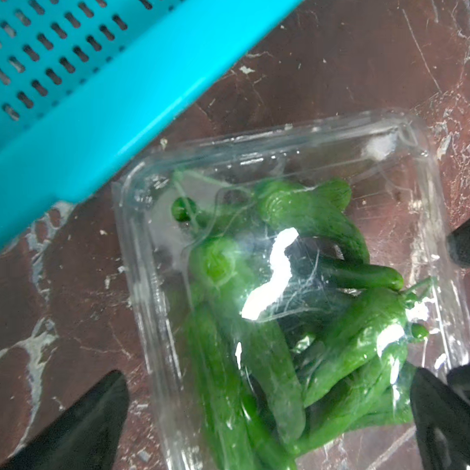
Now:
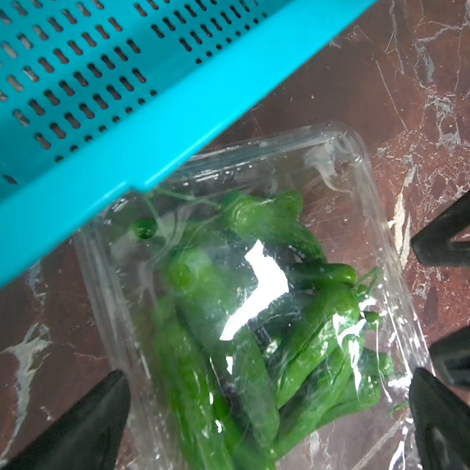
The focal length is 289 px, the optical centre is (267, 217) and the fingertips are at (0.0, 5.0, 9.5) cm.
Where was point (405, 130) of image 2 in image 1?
[439, 91]
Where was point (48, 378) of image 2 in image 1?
[57, 370]
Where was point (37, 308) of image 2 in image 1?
[42, 303]
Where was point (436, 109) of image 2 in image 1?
out of view
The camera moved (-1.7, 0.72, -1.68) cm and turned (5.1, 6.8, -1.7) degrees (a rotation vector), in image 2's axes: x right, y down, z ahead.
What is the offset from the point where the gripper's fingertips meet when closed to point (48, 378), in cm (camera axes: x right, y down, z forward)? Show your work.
Match in image 1: (57, 370)
Lens distortion: small
Without the rotation = (57, 370) rotated by (-5.1, -6.8, 1.7) degrees = (-21, 416)
Shift in x = -21 - 48 = -69 px
Pixels from centre = -21 - 267 = -288 px
Depth = (focal length × move right - pixels from centre × move ahead) / shift = (289 × (-1.7) - (-288) × (-1.68)) / (-69) = (-491.3 - 483.84) / (-69) = -975.14 / (-69) = 14.1 cm
Right of the camera ≈ -10.7 cm
Down from the camera ≈ 7.4 cm
From the fingertips = (right, down, depth) - fingertips = (-10.7, 7.4, 14.1) - (0.0, 5.0, 9.5) = (-10.7, 2.4, 4.6) cm
Between the fingers? no
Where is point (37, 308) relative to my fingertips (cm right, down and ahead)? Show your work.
Match in image 1: (42, 303)
Lens distortion: small
Without the rotation = (42, 303) rotated by (-5.1, -6.8, 1.7) degrees = (-31, 335)
Shift in x = -31 - 37 = -68 px
Pixels from centre = -31 - 267 = -298 px
Depth = (focal length × move right - pixels from centre × move ahead) / shift = (289 × (-1.7) - (-298) × (-1.68)) / (-68) = (-491.3 - 500.64) / (-68) = -991.94 / (-68) = 14.6 cm
Right of the camera ≈ -11.7 cm
Down from the camera ≈ 4.3 cm
From the fingertips = (right, down, depth) - fingertips = (-11.7, 4.3, 14.6) - (0.0, 5.0, 9.5) = (-11.7, -0.7, 5.1) cm
Between the fingers? no
